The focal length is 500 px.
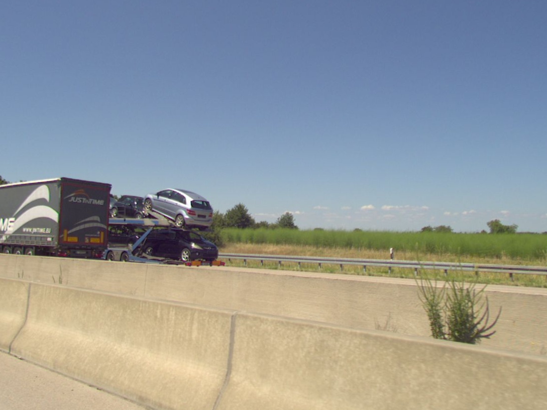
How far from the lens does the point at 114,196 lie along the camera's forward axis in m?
22.0

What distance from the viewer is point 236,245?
23239 millimetres

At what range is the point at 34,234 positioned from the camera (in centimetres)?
2351

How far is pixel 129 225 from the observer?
22554 mm

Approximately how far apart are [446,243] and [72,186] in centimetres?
2280

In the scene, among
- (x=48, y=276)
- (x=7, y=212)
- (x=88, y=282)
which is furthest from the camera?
(x=7, y=212)

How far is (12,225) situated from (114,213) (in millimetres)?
7040

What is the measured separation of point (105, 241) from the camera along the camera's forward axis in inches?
850

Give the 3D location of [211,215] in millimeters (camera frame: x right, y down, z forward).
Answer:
(-2832, 468, 22609)

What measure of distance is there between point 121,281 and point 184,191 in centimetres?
1595

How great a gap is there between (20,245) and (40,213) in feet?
8.15

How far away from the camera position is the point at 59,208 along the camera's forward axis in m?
22.3

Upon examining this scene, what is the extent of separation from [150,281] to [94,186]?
47.6 feet

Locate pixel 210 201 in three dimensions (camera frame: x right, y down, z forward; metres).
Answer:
(-2.94, -0.15, 23.00)

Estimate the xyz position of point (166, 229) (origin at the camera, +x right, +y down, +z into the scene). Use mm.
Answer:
(-5318, 1150, 24500)

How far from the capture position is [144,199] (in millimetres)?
22780

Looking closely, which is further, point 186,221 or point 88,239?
point 186,221

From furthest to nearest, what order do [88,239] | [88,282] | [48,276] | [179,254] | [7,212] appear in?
[7,212], [179,254], [88,239], [48,276], [88,282]

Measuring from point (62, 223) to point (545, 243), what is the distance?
1008 inches

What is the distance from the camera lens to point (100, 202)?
21265 mm

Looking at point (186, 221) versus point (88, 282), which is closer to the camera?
point (88, 282)

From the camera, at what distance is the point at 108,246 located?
2173 cm

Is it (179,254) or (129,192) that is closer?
(129,192)
